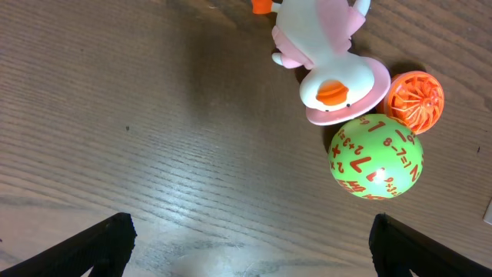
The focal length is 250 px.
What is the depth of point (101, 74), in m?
0.20
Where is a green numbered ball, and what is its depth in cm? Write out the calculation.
Position in the image: (374, 151)
Edges: (343, 125), (407, 189)
Apparent size = sqrt((407 - 343)^2 + (189 - 125)^2) = 91 px
Physical size: about 6.1 cm
Depth = focal length * physical size / apparent size = 250 * 6.1 / 91 = 16.8 cm
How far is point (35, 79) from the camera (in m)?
0.19
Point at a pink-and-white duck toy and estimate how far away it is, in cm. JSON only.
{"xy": [346, 83], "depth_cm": 16.7}
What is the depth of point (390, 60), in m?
0.22
